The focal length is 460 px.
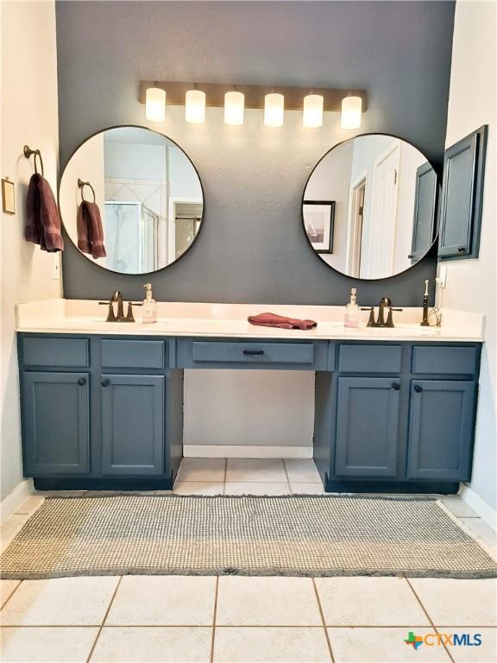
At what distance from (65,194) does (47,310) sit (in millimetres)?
718

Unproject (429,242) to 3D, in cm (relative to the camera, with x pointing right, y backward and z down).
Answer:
(108, -272, -53)

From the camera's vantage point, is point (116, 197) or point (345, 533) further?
point (116, 197)

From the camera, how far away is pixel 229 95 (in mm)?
2564

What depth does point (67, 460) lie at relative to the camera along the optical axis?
2266 millimetres

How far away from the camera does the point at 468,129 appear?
7.86 ft

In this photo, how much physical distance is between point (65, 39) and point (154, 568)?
2.75m

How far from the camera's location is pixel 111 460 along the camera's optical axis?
2281 mm

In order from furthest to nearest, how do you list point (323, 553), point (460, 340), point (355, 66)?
point (355, 66), point (460, 340), point (323, 553)

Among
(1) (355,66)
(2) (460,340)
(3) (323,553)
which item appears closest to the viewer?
(3) (323,553)

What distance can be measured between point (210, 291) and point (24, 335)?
3.42ft

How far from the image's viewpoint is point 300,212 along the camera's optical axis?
2701 mm

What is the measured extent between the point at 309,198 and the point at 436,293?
0.95m

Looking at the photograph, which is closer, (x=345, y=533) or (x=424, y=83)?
(x=345, y=533)

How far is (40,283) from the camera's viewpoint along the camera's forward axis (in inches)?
94.9

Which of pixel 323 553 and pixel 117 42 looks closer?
pixel 323 553

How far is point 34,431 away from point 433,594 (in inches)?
73.4

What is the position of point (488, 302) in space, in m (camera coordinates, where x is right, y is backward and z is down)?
(1.14, -2.17, -0.14)

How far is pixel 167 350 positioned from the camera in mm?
2258

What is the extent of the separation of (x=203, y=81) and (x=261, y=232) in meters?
0.91

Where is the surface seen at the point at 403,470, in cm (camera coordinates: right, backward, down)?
(78, -232, 70)

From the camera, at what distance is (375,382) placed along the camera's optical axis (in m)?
2.28

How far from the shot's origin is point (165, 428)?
7.51 ft
